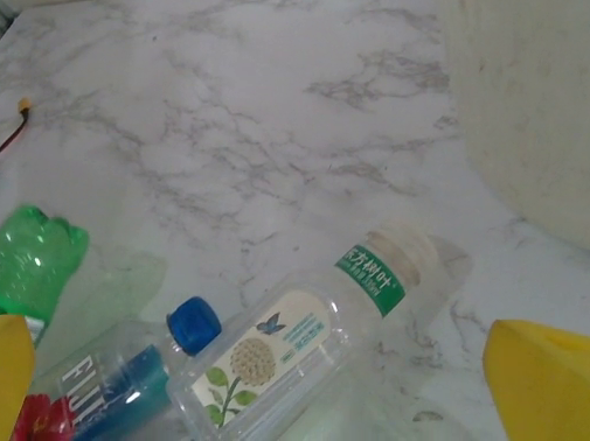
**Question:** which direction should the gripper slide sideways so it gets closer to the blue-capped bottle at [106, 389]?
**Answer:** left

**Question:** To avoid the cap at [194, 324], does the gripper go right or left?
**Answer:** right

**Question:** To avoid the blue-capped bottle, does the gripper need to move down or up in the image?
**Answer:** up

